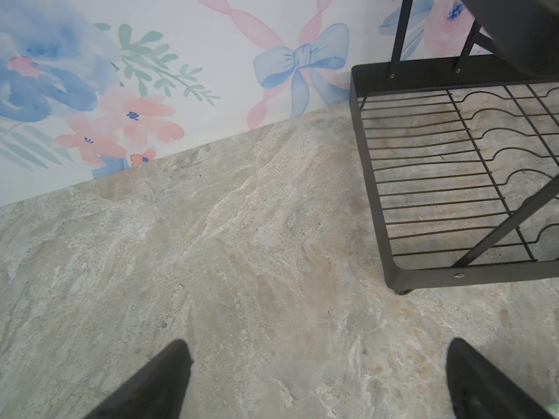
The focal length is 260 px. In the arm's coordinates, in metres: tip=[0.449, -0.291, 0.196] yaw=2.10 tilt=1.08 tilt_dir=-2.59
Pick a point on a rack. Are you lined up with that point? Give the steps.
Rack: at (533, 172)
Where the gripper would land if lowered vertically: (324, 382)
Gap right in the picture: about 0.282 m
Gap up in the picture: about 0.216 m
Picture right, in the arm's axes = (cos(yaw), sin(yaw)) = (cos(2.10), sin(2.10)) = (-0.505, 0.863)
Picture up, in the arm's axes = (-sin(yaw), cos(yaw)) = (-0.863, -0.505)
Move = gap right * picture right + gap up * picture up = 0.282 * (-0.505, 0.863) + 0.216 * (-0.863, -0.505) = (-0.329, 0.134) m
New position = tip + move = (0.449, -0.291) + (-0.329, 0.134) = (0.120, -0.157) m
Distance to move = sqrt((-0.329)^2 + 0.134^2) = 0.355 m
Lined up (within 0.02 m)? 0.355 >= 0.02, so no
